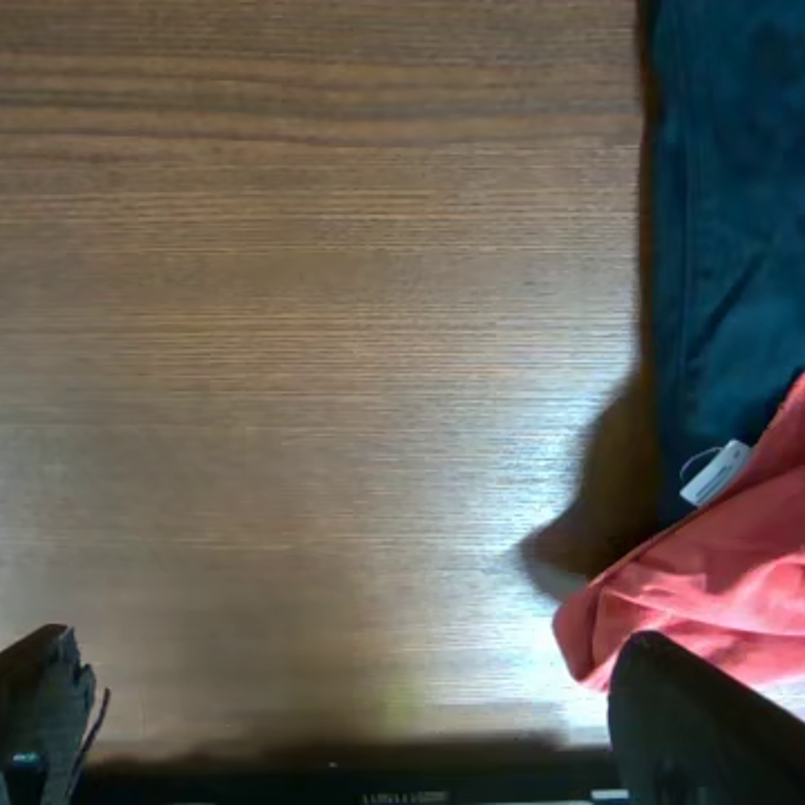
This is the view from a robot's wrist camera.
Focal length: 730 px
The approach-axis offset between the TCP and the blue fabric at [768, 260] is 7.6 inches.
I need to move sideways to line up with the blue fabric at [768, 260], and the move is 6.1 inches to the right.
